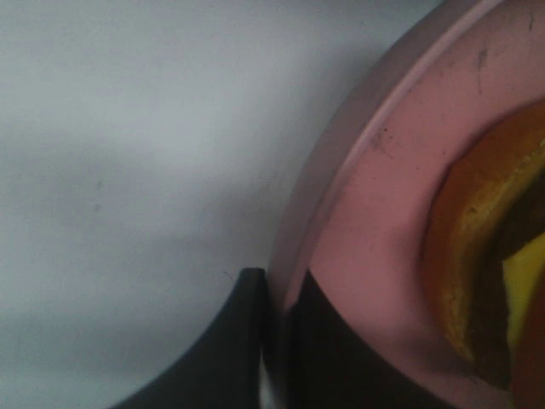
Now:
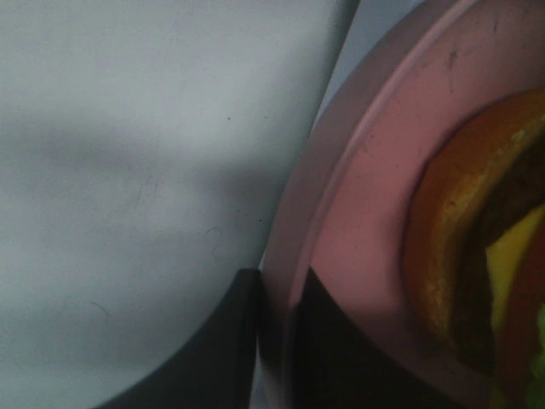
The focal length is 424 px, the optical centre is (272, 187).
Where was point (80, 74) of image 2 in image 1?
[251, 86]
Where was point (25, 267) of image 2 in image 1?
[192, 234]
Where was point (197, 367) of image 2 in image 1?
on the gripper
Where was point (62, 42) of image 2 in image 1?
[243, 61]
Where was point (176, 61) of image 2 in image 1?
[316, 80]
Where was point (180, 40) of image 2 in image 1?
[321, 64]
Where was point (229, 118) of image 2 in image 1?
hidden
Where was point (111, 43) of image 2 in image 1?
[274, 64]
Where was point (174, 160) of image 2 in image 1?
[303, 158]
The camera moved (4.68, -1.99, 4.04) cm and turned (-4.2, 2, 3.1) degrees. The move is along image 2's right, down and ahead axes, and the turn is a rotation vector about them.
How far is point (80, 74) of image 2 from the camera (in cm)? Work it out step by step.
Match in image 1: (251, 86)
Lens distortion: small
With the camera's turn undone = (251, 86) rotated by (4.2, -2, -3.1) degrees = (229, 54)
Parallax in x = 229 − 80 = 149 px
Pixels from centre = 229 − 272 = -43 px
Depth = (focal length × move right − pixels from centre × move ahead) / parallax = (424 × 4.68 − (-43) × 4.04) / 149 = (1984.32 − (-173.72)) / 149 = 2158.04 / 149 = 14.5 cm
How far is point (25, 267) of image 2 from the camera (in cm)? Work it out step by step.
Match in image 1: (192, 234)
Lens distortion: small
With the camera's turn undone = (192, 234) rotated by (4.2, -2, -3.1) degrees = (179, 208)
Parallax in x = 179 − 25 = 154 px
Pixels from centre = 179 − 272 = -93 px
Depth = (focal length × move right − pixels from centre × move ahead) / parallax = (424 × 4.68 − (-93) × 4.04) / 154 = (1984.32 − (-375.72)) / 154 = 2360.04 / 154 = 15.3 cm
